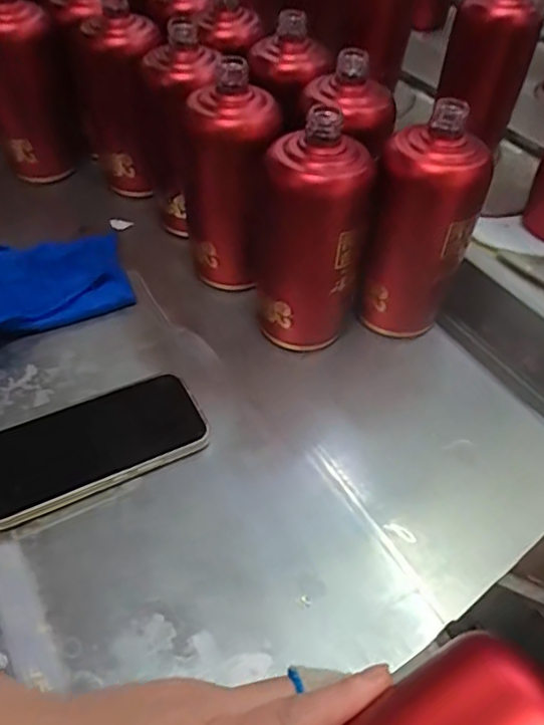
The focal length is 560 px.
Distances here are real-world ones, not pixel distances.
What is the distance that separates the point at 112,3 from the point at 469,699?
22.91 inches

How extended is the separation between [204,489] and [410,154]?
28.1cm

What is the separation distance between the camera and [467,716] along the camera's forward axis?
20.3cm

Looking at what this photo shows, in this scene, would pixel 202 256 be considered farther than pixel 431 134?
Yes

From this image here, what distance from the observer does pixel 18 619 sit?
12.67 inches

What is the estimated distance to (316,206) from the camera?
39.8cm

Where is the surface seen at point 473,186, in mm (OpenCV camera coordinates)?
(144, -126, 402)

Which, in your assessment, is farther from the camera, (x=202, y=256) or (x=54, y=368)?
(x=202, y=256)

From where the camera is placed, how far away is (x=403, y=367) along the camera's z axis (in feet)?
1.599

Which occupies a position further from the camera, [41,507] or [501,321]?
[501,321]

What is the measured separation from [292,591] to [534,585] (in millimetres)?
144

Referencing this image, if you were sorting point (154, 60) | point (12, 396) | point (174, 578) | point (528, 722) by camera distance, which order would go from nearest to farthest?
1. point (528, 722)
2. point (174, 578)
3. point (12, 396)
4. point (154, 60)

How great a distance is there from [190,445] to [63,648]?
0.144 metres

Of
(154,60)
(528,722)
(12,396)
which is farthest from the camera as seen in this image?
(154,60)

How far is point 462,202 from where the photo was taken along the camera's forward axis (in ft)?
1.335

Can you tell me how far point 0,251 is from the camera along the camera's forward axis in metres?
0.499

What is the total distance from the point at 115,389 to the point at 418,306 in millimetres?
254

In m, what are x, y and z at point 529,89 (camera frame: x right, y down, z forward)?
(0.352, -0.373, 0.771)

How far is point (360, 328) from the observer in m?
0.501

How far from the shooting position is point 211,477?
0.395m

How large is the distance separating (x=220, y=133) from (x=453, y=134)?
0.555ft

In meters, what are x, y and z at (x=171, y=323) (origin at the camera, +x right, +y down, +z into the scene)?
(-0.090, -0.034, 0.502)

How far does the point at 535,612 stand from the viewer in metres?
0.249
